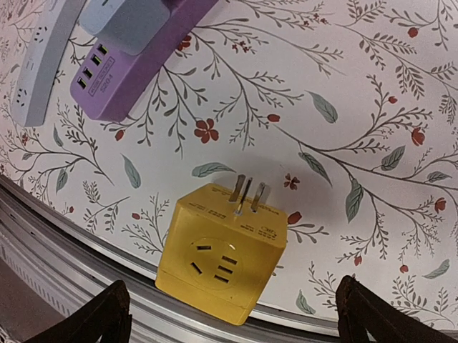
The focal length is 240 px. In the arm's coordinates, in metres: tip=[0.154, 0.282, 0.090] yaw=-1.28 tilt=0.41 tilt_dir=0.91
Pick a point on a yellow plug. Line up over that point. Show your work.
Yellow plug: pixel (225, 244)
Spot straight below the gripper: (243, 271)
Gap right in the picture ~ -0.009 m
Gap up in the picture ~ 0.014 m
Picture right, in the arm's axes = (cos(yaw), sin(yaw)) = (cos(-1.28), sin(-1.28)) = (0.287, -0.958)
Picture up, in the arm's axes = (-sin(yaw), cos(yaw)) = (0.958, 0.287)
Move = gap right * picture right + gap up * picture up = -0.009 * (0.287, -0.958) + 0.014 * (0.958, 0.287) = (0.011, 0.013) m
New position = tip + move = (0.154, 0.282) + (0.011, 0.013) = (0.165, 0.295) m
Length of the move = sqrt(0.011**2 + 0.013**2) = 0.017 m
Lined up already (within 0.02 m)? 0.017 < 0.02, so yes
